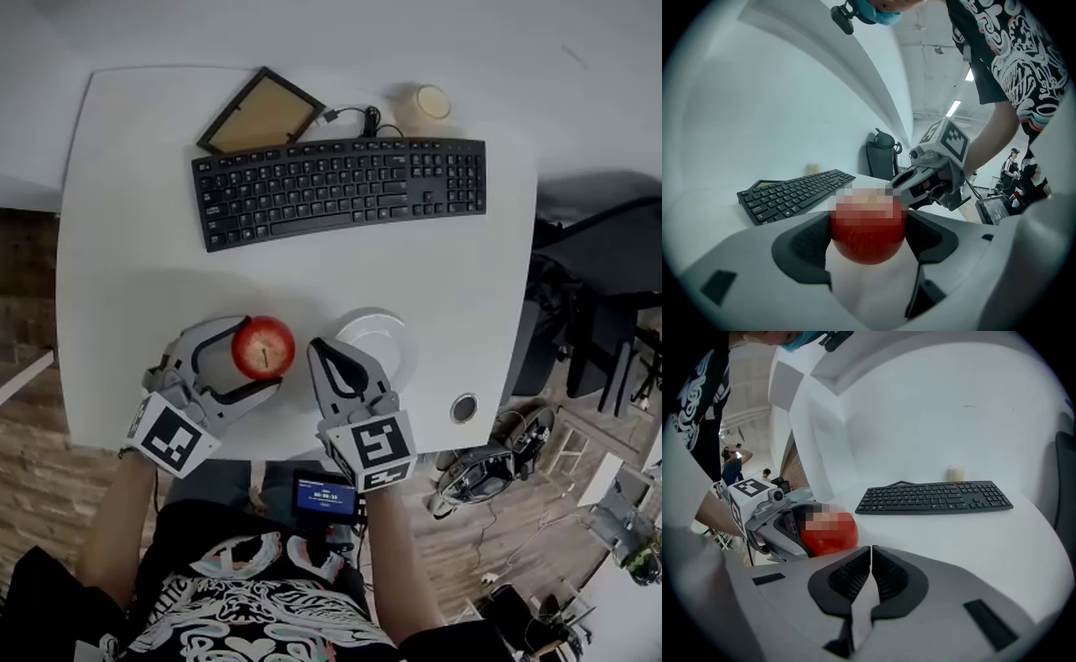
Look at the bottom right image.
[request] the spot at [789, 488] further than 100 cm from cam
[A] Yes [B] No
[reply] [A]
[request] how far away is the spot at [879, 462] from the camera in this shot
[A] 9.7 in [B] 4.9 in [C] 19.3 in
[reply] [C]
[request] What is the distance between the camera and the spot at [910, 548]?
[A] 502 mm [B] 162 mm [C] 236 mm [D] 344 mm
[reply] [B]
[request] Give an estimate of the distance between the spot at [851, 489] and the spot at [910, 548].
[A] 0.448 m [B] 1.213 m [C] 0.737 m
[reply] [A]
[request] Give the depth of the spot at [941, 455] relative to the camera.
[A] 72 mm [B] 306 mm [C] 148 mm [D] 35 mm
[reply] [B]
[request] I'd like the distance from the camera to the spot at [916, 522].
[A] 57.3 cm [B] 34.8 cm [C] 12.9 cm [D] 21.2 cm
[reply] [D]
